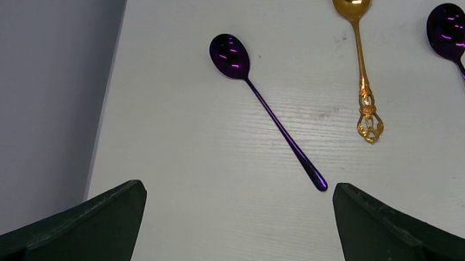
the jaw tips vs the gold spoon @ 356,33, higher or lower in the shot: lower
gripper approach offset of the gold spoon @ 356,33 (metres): 0.249
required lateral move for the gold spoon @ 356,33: right
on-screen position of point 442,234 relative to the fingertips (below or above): below
